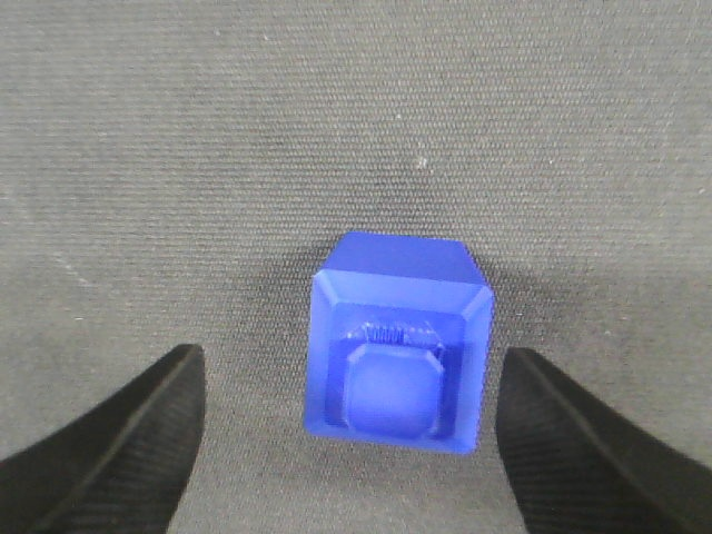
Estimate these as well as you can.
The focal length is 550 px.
Compare pixel (x=693, y=94) with pixel (x=279, y=421): which one is closer to the camera? Use a full sentence. Answer: For pixel (x=693, y=94) versus pixel (x=279, y=421), closer to the camera is pixel (x=693, y=94).
Tell me how far into the scene pixel (x=282, y=366) sits, measured from the camera. [cm] Use a full sentence. Answer: Along the camera's viewing axis, pixel (x=282, y=366) is 22.6 centimeters out.
Can you tell if pixel (x=620, y=350) is closer to the camera than pixel (x=361, y=372)? True or false? Answer: False
Checking: how far is pixel (x=119, y=300) from my camera right now, in cm? Use a full sentence. Answer: Pixel (x=119, y=300) lies at roughly 22.9 centimeters from the camera.
How far does the camera sit from pixel (x=605, y=191), in cm? Use a full sentence. Answer: In camera coordinates, pixel (x=605, y=191) has a depth of 20.2 centimeters.
